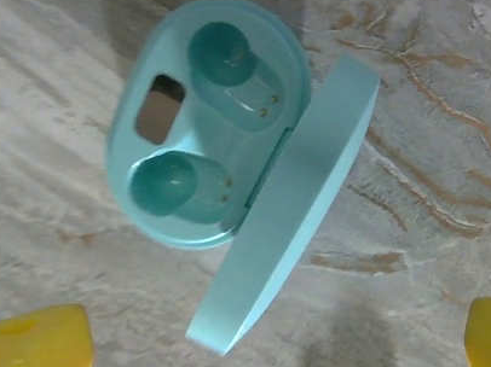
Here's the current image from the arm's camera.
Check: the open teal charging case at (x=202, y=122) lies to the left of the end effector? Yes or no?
Yes

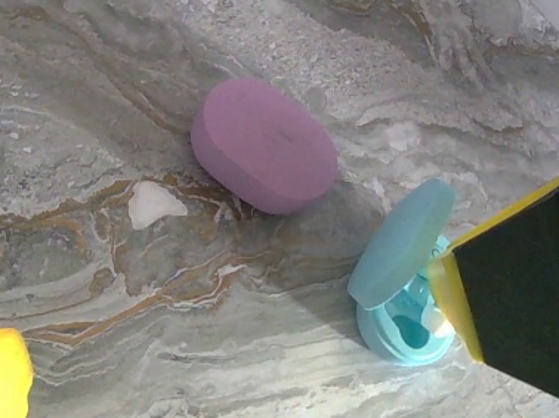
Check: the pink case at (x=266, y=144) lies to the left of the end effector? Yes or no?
Yes

